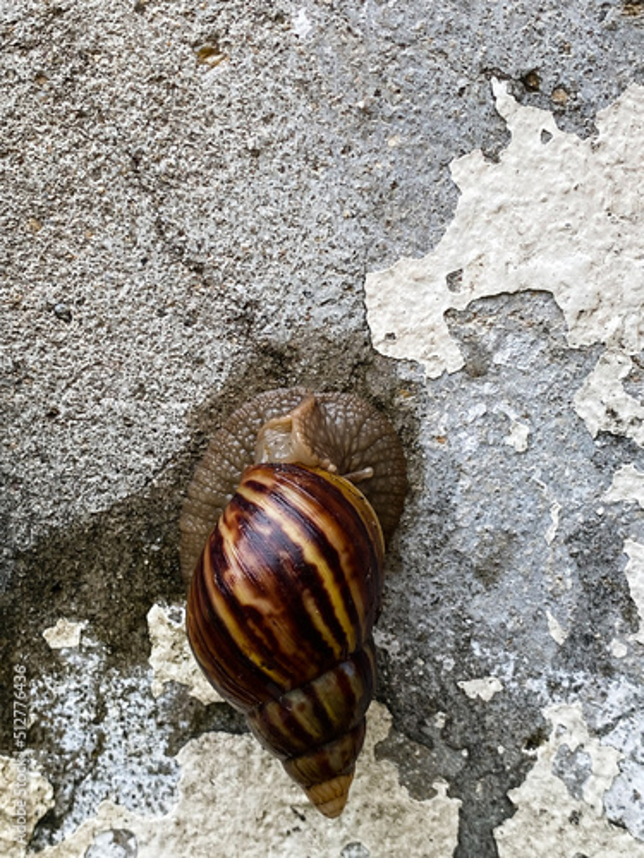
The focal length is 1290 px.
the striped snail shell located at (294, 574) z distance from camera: 250 millimetres
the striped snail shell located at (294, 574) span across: 39 millimetres
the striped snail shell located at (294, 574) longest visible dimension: 85 millimetres
